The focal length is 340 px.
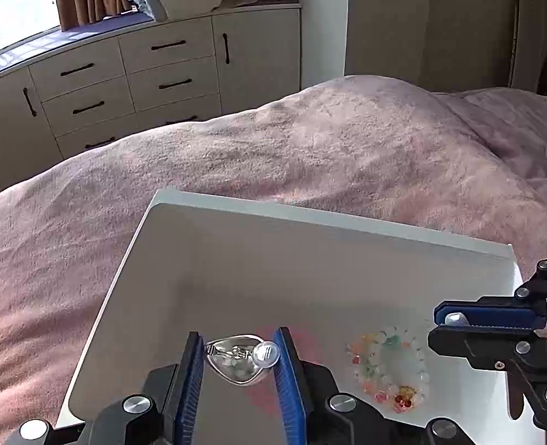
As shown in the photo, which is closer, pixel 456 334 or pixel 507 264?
pixel 456 334

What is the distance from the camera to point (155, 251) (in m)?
0.241

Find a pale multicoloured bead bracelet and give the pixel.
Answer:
[389, 367]

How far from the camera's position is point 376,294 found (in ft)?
0.906

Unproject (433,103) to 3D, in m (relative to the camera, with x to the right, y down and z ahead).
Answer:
(0.266, -0.198, 0.493)

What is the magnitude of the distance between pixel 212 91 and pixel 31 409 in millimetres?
1336

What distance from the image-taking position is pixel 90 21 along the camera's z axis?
1.261m

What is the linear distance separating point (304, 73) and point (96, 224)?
1312mm

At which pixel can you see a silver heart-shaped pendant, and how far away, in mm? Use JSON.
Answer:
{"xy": [239, 364], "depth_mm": 118}

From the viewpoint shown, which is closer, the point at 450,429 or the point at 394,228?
the point at 450,429

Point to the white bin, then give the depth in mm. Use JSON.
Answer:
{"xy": [340, 221], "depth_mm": 232}

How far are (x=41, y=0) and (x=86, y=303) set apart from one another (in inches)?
72.95

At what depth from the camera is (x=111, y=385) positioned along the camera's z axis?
17.4 centimetres

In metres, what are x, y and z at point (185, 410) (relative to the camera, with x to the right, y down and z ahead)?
(-0.022, 0.049, 0.078)

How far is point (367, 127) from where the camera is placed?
1.453 ft

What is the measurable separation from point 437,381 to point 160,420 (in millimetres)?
262

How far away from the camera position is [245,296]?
0.977 feet

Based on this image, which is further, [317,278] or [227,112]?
[227,112]

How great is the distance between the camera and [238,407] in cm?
23.3

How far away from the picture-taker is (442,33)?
3.788 ft
